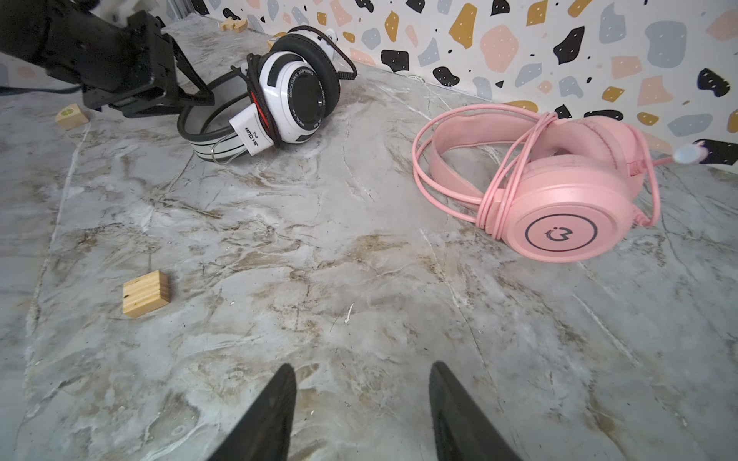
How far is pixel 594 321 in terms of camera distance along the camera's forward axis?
9.52 inches

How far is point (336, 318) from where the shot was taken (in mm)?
239

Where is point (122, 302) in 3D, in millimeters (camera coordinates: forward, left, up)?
(242, 226, -66)

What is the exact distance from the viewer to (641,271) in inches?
10.64

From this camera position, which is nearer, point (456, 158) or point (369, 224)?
point (369, 224)

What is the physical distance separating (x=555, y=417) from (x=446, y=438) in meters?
0.192

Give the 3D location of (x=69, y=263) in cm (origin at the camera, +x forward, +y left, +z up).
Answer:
(26.2, 29.8, -3.3)

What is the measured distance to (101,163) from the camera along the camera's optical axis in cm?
33.6

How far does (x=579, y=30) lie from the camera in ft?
1.155

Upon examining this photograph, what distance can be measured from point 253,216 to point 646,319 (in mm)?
408

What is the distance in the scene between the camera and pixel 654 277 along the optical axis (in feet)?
0.876

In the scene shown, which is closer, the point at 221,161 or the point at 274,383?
the point at 274,383

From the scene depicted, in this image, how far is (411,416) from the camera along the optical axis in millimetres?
201

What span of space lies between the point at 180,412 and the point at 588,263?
1.307 feet

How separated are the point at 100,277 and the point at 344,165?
0.279 meters

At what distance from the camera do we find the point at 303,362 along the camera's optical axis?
0.219 metres

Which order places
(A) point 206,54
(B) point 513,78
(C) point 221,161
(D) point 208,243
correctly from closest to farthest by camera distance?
(D) point 208,243 < (C) point 221,161 < (B) point 513,78 < (A) point 206,54
